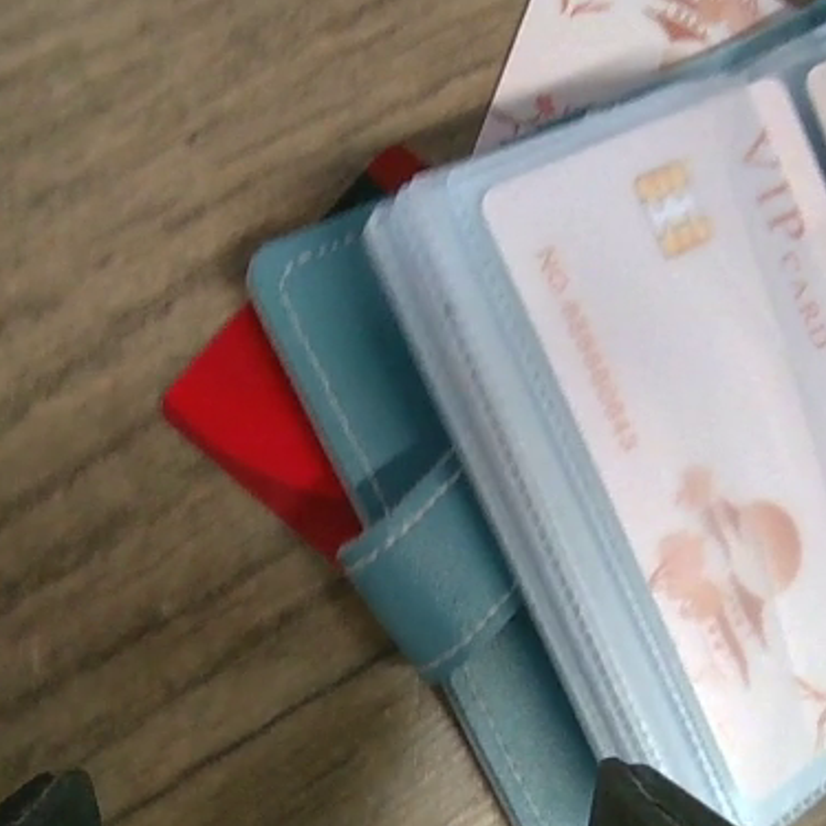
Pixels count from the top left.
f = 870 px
Suppose a straight sweep across the picture passes the red card @ (232, 404) and then the white VIP card @ (677, 254). Does it end on the left or right side?
A: right
B: left
A: right
Which of the white VIP card @ (677, 254) or the red card @ (232, 404) does not have the other one to its left, from the camera's view?
A: the white VIP card
B: the red card
B: the red card
